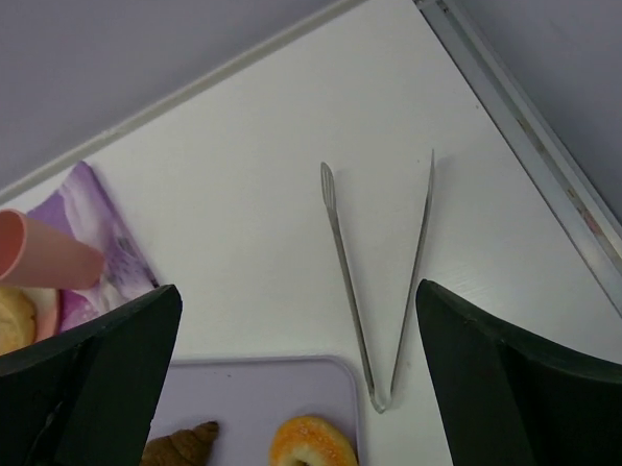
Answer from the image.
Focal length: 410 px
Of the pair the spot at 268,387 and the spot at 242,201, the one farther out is the spot at 242,201.
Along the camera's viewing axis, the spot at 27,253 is 448 millimetres out.
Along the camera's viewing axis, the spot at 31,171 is 666 millimetres out.
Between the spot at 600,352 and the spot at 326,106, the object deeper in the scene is the spot at 326,106.
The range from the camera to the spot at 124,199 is 588 millimetres.
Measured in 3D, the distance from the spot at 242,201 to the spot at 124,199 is 190 millimetres.
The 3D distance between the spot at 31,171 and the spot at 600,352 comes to 804 millimetres.
